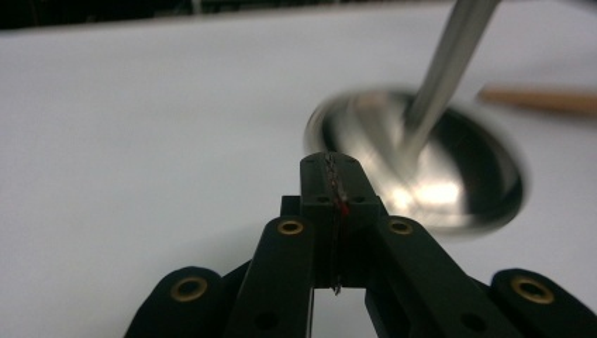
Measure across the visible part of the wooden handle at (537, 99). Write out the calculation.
True size ≈ 1.7 cm
Edges: (536, 109), (539, 87)
Size in pixels = √((539 - 536)² + (109 - 87)²) = 22 px
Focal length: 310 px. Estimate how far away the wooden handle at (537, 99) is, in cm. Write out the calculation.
Depth = focal length · true size / size in pixels = 310 · 1.7 / 22 = 24.0 cm
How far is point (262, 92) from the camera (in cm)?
24.4
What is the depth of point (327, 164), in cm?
10.1
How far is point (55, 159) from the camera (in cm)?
17.9
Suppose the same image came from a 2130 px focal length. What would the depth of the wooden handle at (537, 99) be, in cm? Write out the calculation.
Depth = focal length · true size / size in pixels = 2130 · 1.7 / 22 = 164.6 cm
